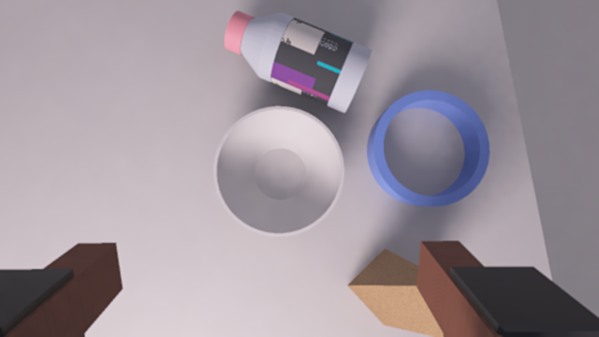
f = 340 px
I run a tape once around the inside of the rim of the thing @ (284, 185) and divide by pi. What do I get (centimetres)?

9.1

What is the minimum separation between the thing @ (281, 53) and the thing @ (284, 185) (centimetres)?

1.6

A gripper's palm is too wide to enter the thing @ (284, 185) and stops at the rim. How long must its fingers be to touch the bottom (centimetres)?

3.2

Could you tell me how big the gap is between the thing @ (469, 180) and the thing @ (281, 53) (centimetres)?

2.7

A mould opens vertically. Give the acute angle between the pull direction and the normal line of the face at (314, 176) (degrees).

44

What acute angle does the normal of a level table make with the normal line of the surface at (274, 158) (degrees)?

0

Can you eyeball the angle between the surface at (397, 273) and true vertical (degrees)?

0

